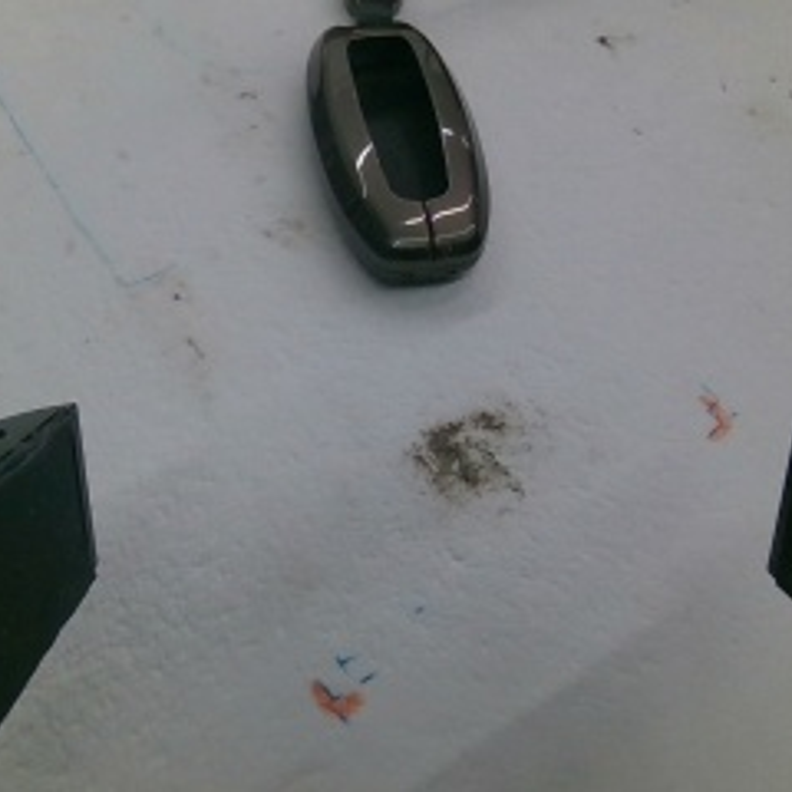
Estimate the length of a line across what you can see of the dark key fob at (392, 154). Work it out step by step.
Actual size ≈ 3.8 cm
Edges: (327, 176), (471, 128)
Apparent size = sqrt((471 - 327)^2 + (176 - 128)^2) = 152 px
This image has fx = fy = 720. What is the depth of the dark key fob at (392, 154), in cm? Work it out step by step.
Distance = focal length * actual size / apparent size = 720 * 3.8 / 152 = 18.0 cm
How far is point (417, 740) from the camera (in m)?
0.121
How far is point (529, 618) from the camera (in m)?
0.132
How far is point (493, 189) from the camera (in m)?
0.191
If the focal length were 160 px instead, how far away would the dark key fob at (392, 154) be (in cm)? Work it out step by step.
Distance = focal length * actual size / apparent size = 160 * 3.8 / 152 = 4.0 cm
